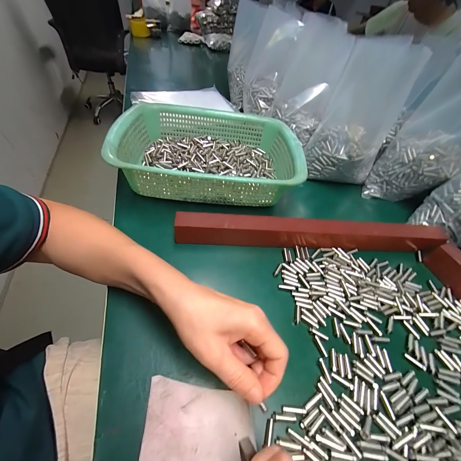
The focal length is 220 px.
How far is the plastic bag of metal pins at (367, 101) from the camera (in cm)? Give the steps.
Opposite edges: (399, 36), (324, 180)
Actual size: about 30.0 cm
Apparent size = sqrt((399 - 324)^2 + (180 - 36)^2) = 162 px
Depth = focal length * actual size / apparent size = 220 * 30.0 / 162 = 40.7 cm
